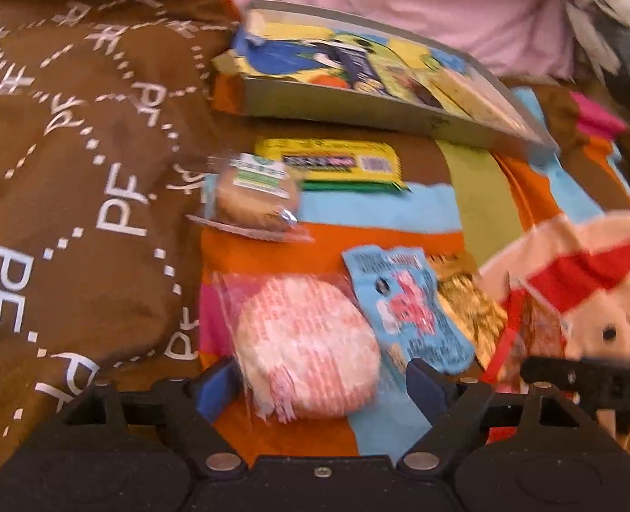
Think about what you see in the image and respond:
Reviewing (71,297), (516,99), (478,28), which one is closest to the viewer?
(71,297)

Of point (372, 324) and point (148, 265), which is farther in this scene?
point (372, 324)

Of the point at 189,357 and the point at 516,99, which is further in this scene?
the point at 516,99

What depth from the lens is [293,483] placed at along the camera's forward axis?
2.02 inches

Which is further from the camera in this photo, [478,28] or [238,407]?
[478,28]

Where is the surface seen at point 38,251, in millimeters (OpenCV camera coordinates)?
(-121, -5, 111)

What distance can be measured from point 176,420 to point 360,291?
132 mm

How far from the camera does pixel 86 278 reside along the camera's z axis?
0.410 feet

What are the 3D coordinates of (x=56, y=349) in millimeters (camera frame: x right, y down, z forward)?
(-105, 35, 103)

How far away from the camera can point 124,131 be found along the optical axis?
0.159m

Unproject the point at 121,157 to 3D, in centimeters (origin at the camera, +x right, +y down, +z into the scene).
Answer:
(-9.8, -5.1, 14.6)

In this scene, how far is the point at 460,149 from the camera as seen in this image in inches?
11.35

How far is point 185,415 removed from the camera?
0.074 metres

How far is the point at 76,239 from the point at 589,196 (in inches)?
18.49

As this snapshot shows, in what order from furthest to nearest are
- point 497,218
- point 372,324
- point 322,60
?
point 322,60 → point 497,218 → point 372,324

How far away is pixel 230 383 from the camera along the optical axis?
0.122 metres

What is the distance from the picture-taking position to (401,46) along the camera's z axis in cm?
41.1

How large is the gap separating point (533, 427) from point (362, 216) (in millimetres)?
175

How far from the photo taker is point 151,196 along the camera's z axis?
176 mm

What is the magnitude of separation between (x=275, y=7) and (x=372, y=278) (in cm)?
38.7

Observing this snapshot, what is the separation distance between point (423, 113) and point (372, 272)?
153 millimetres

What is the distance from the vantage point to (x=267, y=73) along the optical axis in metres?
0.276

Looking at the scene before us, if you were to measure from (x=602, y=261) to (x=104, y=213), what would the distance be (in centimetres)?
41.2
